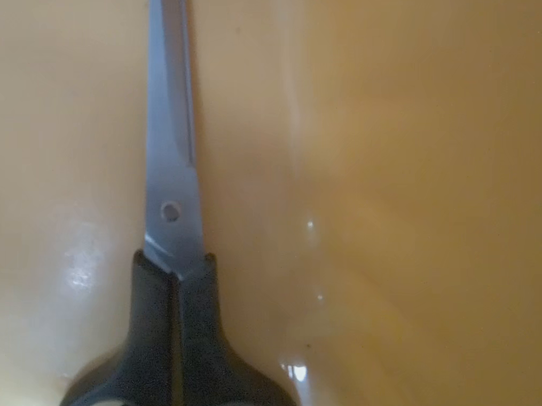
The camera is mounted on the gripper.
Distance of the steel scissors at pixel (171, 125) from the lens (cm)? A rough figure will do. about 8 cm
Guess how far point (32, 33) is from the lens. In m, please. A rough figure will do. about 0.06 m
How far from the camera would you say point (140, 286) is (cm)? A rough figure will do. about 8 cm
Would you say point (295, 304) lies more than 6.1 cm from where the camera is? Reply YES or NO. YES
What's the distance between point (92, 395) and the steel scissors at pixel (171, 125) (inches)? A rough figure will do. about 3 in
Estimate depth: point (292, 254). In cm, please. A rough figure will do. about 10 cm
